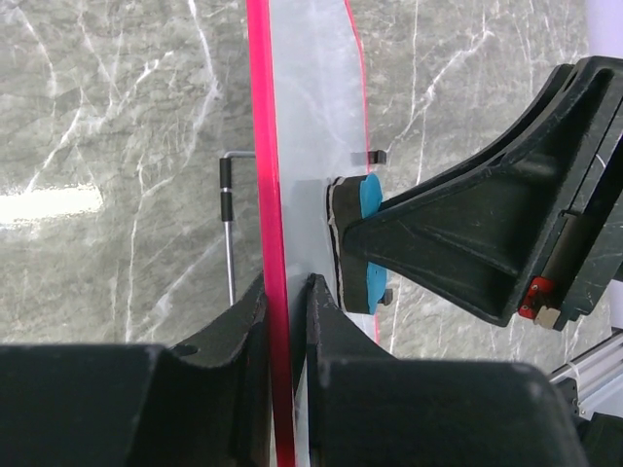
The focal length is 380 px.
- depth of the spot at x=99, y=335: 0.30 meters.
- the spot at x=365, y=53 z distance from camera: 0.42 meters.
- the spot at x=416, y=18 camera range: 0.45 meters.
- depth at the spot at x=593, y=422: 0.48 meters.
